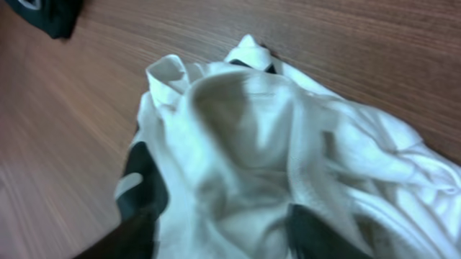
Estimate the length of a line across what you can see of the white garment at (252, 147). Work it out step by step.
Actual size ≈ 16.0 cm
Endpoints: (148, 147), (426, 147)
Apparent size = 426 - 148 = 278 px
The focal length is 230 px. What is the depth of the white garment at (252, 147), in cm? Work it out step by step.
Distance from the camera = focal length × actual size / apparent size = 230 × 16.0 / 278 = 13.2 cm
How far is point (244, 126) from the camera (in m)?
0.134
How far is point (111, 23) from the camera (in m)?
0.310
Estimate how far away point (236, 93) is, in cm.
13.8
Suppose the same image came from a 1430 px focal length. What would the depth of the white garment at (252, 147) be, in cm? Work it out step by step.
Distance from the camera = focal length × actual size / apparent size = 1430 × 16.0 / 278 = 82.3 cm
